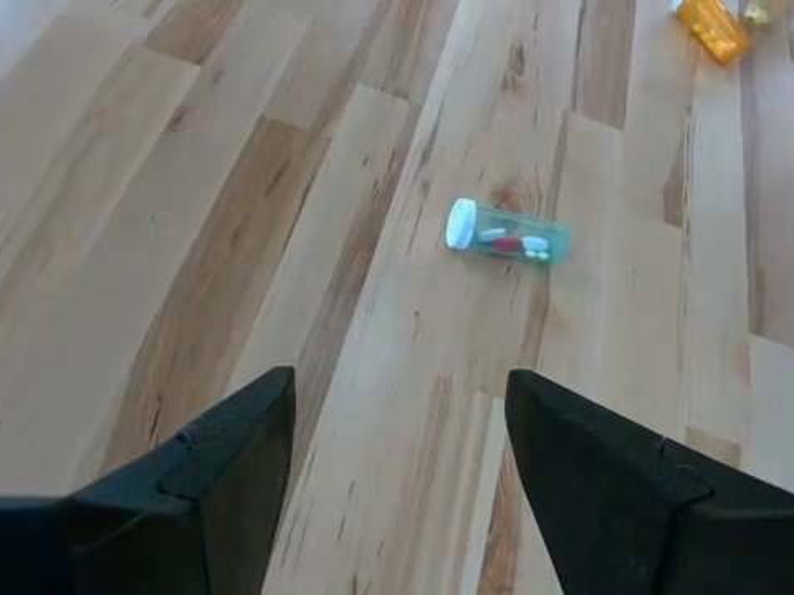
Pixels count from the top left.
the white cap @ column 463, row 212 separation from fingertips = 18.9 centimetres
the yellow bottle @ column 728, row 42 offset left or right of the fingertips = right: 26.2 centimetres
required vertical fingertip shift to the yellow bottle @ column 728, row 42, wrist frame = up: 10.3 centimetres
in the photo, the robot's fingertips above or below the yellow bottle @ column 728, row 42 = below
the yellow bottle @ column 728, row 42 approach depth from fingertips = 34.2 centimetres
